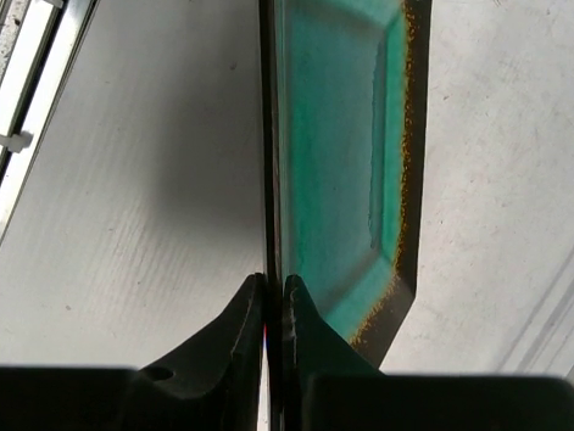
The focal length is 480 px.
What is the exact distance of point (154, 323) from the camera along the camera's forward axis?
27.5 centimetres

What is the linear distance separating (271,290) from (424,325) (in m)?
0.259

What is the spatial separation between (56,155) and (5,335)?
9.9 cm

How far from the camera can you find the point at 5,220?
235 millimetres

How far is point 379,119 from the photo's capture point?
0.243m

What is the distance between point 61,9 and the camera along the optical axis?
222 mm

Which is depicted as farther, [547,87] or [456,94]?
[547,87]

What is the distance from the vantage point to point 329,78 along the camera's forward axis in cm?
18.3

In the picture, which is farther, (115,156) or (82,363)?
(82,363)

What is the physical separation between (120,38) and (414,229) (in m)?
0.207

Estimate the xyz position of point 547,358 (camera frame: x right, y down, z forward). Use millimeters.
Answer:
(237, 130, 422)

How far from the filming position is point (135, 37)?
233 millimetres

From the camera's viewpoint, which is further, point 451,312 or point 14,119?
point 451,312

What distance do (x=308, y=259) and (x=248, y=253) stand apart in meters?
0.111

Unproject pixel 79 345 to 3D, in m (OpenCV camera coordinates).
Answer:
(-0.115, 0.072, 0.263)

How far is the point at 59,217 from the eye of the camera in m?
0.242

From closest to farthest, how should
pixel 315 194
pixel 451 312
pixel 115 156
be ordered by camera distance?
pixel 315 194
pixel 115 156
pixel 451 312

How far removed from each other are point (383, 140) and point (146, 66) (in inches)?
4.93

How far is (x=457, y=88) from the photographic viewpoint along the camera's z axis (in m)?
0.308

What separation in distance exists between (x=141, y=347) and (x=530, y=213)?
0.972 ft

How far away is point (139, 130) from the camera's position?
24.5 centimetres

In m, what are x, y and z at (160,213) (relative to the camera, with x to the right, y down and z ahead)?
(-0.069, -0.001, 0.260)

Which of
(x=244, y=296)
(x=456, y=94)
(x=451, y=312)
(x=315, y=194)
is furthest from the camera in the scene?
(x=451, y=312)
